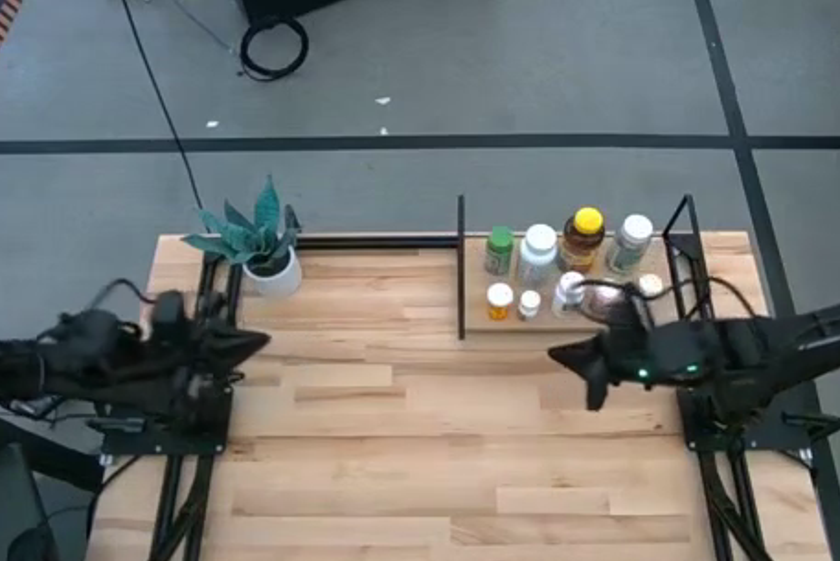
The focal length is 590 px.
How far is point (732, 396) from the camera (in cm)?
90.0
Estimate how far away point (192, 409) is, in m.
0.690
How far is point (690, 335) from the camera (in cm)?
66.8
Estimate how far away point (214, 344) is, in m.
0.725
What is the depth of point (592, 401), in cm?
73.2
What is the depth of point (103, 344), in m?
0.677
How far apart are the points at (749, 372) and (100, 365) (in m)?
0.773
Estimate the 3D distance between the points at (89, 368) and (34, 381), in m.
0.251
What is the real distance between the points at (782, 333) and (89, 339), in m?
0.817
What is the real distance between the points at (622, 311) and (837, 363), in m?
0.336
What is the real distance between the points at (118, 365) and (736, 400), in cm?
86.3
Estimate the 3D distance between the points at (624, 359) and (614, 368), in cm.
1.8
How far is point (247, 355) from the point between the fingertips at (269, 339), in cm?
3.5
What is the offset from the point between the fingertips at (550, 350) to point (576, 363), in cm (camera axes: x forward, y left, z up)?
-2.9, -3.1, -1.7
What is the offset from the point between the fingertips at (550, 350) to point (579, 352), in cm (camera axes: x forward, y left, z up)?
-4.2, -3.3, -0.1
